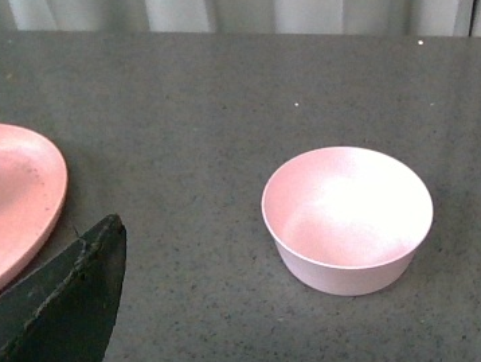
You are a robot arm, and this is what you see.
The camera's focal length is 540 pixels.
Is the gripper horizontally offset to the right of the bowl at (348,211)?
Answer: no
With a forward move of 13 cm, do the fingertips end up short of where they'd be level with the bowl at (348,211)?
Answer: yes
